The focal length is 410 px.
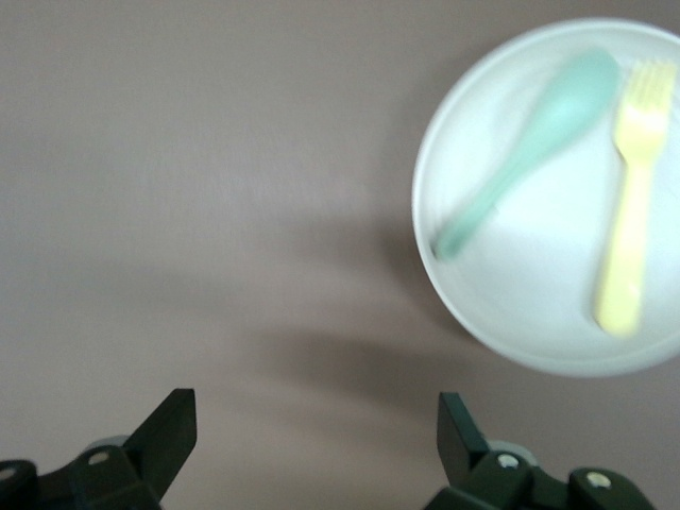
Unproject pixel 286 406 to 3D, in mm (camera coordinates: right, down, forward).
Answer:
(-39, 101, 282)

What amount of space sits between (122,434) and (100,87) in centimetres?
24.0

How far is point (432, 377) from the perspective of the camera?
27.6 centimetres

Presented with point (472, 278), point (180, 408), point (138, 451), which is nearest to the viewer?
point (138, 451)

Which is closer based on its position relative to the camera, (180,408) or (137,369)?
(180,408)

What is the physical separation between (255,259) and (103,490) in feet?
0.622

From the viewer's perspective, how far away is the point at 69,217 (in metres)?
0.281

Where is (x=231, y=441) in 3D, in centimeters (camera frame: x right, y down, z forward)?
(-7.8, 12.7, 28.6)

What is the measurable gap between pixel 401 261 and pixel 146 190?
17.8 cm

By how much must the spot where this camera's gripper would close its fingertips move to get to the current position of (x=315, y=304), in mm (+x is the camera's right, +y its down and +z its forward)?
(-9, -32, 112)

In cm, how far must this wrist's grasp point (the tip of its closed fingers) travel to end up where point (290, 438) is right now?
13.7

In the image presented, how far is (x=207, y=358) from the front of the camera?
283mm

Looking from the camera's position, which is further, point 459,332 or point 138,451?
point 459,332

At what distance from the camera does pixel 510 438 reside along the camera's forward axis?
0.905 ft

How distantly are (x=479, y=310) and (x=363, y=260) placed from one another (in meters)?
0.081

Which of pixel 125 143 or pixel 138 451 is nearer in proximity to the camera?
pixel 138 451

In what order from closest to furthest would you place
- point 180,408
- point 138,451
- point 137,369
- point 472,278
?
point 138,451 < point 180,408 < point 472,278 < point 137,369

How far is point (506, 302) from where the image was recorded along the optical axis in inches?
10.48

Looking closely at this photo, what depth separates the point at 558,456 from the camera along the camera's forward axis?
0.901 feet

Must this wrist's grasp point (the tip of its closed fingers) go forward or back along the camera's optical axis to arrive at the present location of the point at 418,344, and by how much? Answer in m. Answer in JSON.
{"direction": "forward", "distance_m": 0.111}

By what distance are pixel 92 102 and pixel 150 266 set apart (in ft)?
0.382

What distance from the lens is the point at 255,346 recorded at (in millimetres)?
280

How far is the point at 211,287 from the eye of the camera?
0.279m

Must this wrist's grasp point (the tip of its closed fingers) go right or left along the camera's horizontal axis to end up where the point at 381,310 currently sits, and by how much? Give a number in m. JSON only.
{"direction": "right", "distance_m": 0.036}

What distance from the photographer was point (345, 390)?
0.280 m

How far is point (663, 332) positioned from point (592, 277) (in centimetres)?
5.0

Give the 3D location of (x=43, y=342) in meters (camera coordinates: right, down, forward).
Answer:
(-0.212, 0.059, 0.289)
